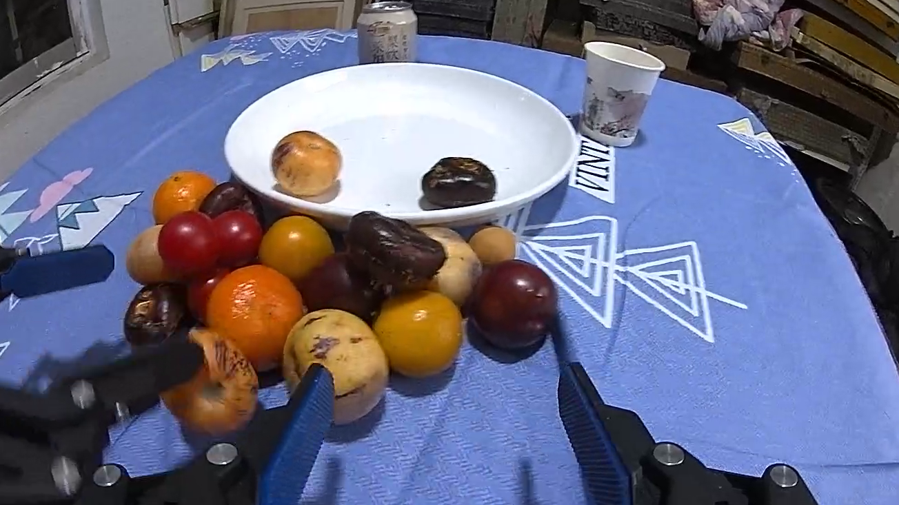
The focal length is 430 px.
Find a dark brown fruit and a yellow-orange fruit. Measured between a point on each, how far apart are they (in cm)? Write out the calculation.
Dark brown fruit: at (458, 182), depth ≈ 24.4 cm
Yellow-orange fruit: at (306, 163), depth ≈ 23.5 cm
Offset across the image ≈ 8.9 cm
Depth offset = 24.4 - 23.5 = 0.9 cm
Total distance = sqrt(offset across the image^2 + depth offset^2) = sqrt(8.9^2 + 0.9^2) = 8.9 cm
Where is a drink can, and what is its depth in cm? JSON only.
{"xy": [387, 31], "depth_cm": 38.6}
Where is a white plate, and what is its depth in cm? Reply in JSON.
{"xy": [534, 122], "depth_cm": 33.0}
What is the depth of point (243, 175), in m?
0.226
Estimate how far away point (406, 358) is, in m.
0.164
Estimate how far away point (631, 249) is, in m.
0.252
